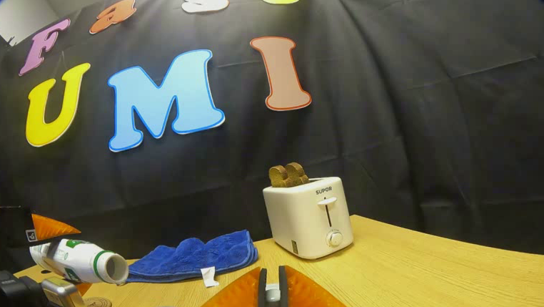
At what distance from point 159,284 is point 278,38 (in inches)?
37.42

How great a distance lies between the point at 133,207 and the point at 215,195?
0.247 meters

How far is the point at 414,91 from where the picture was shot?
554 mm

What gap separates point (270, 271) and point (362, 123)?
22.76 inches

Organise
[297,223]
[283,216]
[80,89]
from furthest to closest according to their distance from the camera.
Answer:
1. [80,89]
2. [283,216]
3. [297,223]

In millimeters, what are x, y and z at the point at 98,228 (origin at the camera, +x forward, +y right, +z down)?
(504, -517, 242)

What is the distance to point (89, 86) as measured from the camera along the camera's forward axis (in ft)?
1.900

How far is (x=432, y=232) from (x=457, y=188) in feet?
0.511

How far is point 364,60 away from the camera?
712mm

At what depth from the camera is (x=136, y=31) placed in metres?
0.687

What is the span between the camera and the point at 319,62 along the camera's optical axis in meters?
0.801

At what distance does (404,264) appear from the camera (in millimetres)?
258

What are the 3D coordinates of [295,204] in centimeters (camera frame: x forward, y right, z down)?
(39.9, 4.3, 10.2)

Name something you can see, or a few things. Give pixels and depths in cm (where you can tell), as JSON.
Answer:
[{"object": "coaster", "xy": [96, 305]}, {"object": "white toaster", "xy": [310, 218], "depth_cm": 38.7}, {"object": "bottle", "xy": [82, 260]}, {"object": "wooden table", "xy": [450, 293]}, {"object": "folded blue cloth", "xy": [193, 255], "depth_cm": 41.2}]

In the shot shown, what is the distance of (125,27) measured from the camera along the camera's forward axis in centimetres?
68.2

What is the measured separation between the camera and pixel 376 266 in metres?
0.284

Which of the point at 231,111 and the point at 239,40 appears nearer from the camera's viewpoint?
the point at 231,111
